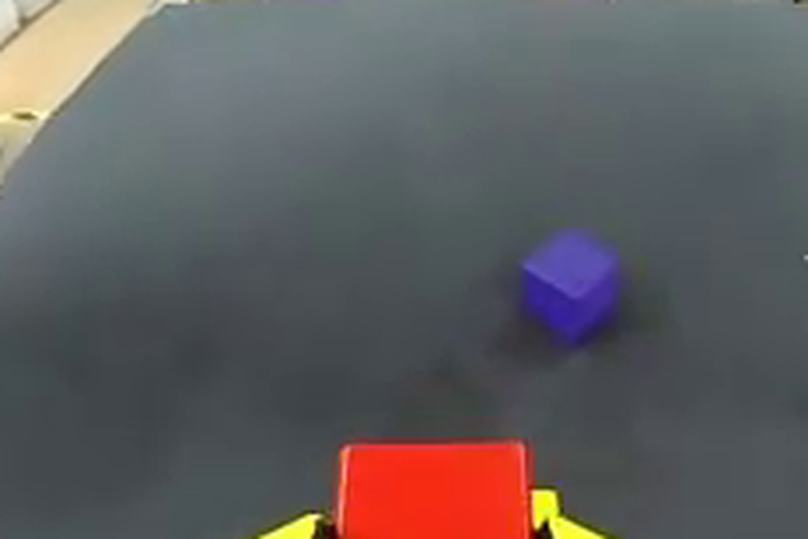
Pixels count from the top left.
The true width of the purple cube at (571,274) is 4 cm.
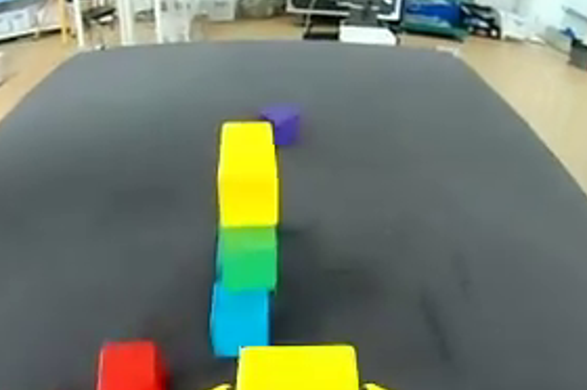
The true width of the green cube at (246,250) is 3 cm.
